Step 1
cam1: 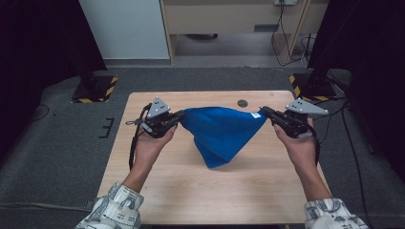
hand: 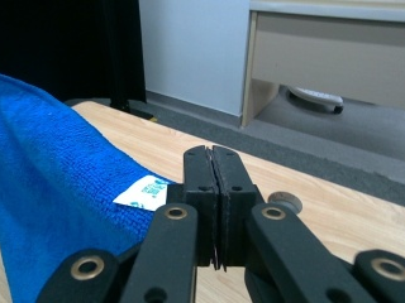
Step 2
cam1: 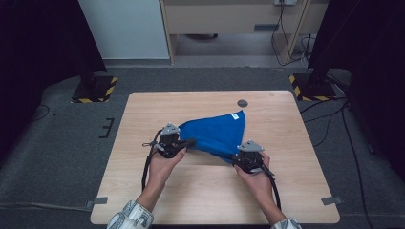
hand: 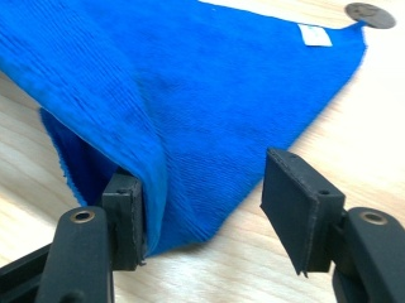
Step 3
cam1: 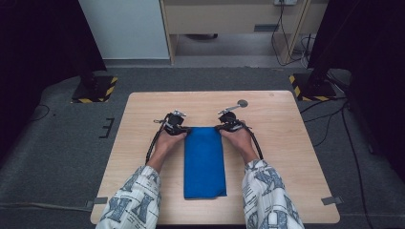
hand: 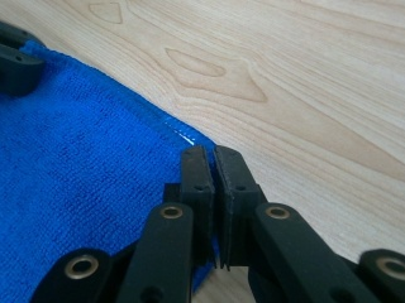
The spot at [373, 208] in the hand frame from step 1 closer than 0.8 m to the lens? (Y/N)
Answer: Y
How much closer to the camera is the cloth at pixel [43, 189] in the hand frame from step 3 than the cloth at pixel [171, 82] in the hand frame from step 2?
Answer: 0.09 m
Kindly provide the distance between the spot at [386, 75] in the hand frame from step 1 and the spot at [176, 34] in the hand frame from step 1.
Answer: 1.10 m
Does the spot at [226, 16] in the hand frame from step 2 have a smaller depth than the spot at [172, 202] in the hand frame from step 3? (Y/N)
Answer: N
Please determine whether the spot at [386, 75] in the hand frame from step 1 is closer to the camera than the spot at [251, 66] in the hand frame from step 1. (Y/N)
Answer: Y
